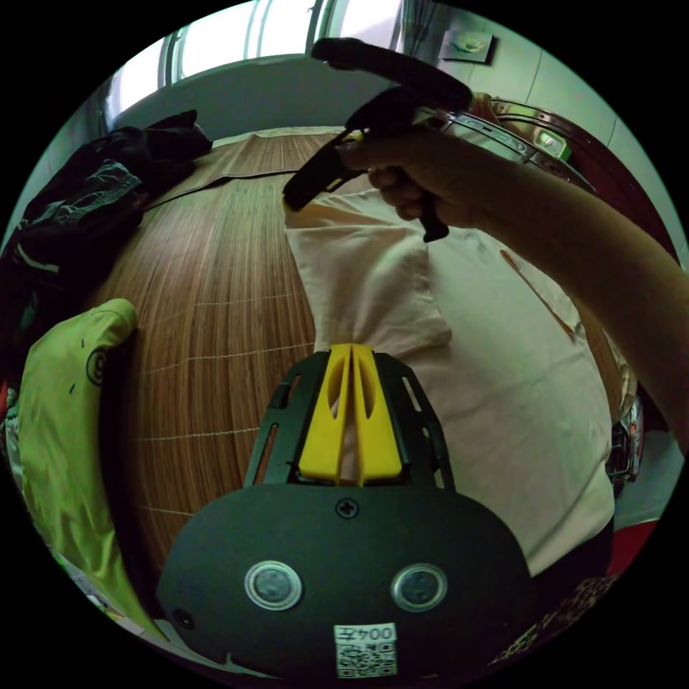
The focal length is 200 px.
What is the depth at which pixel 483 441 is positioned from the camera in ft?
0.957

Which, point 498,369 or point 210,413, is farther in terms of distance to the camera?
point 498,369

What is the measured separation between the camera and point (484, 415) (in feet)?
1.024

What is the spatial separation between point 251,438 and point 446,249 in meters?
0.641

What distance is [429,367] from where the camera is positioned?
340 millimetres

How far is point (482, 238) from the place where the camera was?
0.569m

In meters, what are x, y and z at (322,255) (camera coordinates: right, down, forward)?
(-0.051, -0.209, 0.414)

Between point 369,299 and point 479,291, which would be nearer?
point 369,299

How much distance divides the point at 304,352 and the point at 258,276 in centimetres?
20.5

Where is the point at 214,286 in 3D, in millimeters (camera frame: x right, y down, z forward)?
(-276, -135, 359)

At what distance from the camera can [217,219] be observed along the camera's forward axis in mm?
458

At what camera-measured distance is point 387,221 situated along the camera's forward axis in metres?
0.494

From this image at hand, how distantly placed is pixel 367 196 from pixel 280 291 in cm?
47.3

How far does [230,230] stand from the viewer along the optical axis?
17.28 inches

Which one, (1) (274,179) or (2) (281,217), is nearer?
(2) (281,217)

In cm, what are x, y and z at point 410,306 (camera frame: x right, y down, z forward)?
(12.7, -8.8, 38.3)

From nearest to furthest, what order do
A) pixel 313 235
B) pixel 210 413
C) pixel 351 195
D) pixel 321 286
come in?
pixel 210 413, pixel 321 286, pixel 313 235, pixel 351 195

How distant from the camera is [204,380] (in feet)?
0.925

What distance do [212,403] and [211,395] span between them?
0.014 meters

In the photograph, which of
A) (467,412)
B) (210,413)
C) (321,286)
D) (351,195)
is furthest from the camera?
(351,195)

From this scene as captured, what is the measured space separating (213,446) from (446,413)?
1.231 feet

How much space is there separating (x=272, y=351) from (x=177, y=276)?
336mm

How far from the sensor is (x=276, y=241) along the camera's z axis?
43.8cm
